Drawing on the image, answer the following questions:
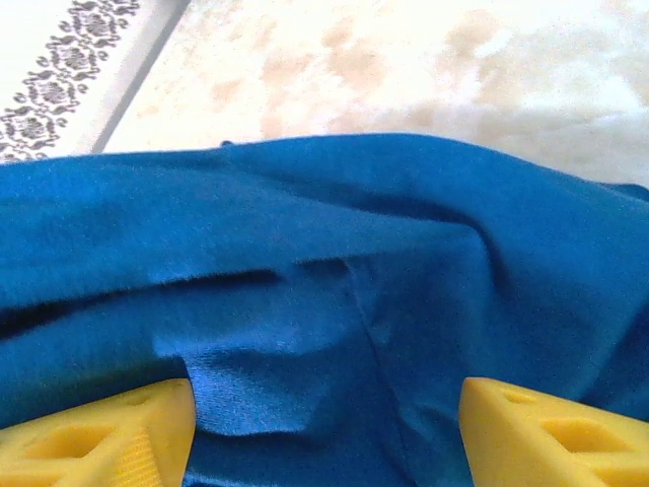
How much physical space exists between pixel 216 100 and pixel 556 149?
353mm

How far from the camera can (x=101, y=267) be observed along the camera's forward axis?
3.33 inches

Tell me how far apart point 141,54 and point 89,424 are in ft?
2.330

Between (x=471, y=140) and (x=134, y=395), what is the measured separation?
0.238m

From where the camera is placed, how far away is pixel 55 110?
22.81 inches

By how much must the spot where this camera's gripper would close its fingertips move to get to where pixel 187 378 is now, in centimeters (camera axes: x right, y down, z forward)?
(-3.2, -0.6, -0.4)

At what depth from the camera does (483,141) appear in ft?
0.813

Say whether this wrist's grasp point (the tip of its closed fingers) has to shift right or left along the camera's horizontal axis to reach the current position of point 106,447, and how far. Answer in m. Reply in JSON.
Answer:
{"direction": "left", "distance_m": 0.035}

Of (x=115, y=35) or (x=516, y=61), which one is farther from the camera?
(x=115, y=35)

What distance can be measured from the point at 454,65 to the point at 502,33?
0.116 ft

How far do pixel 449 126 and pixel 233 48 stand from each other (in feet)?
1.052

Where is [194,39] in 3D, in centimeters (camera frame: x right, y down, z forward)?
(-17.9, -28.6, 54.1)

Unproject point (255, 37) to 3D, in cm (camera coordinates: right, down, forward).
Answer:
(-7.9, -24.0, 45.1)

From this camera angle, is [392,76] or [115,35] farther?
[115,35]

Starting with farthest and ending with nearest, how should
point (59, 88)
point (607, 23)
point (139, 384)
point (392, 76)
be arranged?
1. point (59, 88)
2. point (392, 76)
3. point (607, 23)
4. point (139, 384)

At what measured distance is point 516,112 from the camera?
9.54 inches

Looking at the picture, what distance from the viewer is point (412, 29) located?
1.043ft

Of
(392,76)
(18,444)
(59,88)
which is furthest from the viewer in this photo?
(59,88)

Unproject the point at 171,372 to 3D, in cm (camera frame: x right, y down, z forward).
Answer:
(-3.4, 2.8, 8.8)

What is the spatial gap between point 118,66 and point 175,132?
0.258 m

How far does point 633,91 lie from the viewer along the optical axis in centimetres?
21.0

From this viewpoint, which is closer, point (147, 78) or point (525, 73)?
point (525, 73)

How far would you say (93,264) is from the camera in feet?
0.277

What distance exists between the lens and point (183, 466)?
87mm

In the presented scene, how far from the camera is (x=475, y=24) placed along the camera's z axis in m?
0.285

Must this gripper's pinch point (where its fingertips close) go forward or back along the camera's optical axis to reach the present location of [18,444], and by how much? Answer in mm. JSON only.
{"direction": "back", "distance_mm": 31}

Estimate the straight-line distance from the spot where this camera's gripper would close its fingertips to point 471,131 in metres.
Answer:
0.216
